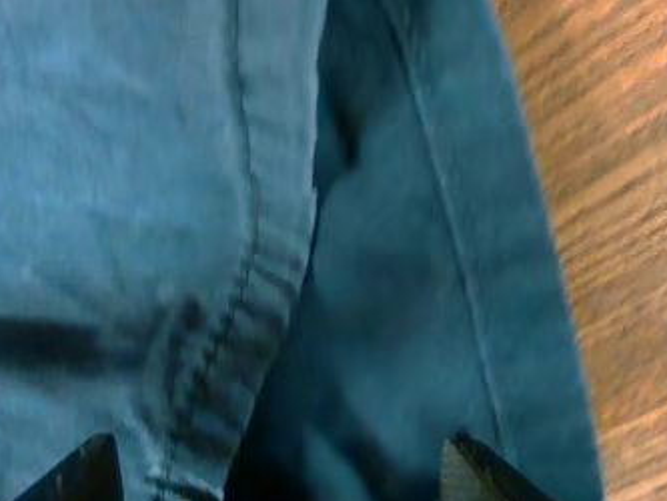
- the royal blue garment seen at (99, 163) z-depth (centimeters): 11
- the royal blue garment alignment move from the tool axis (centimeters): left by 3 / up by 4
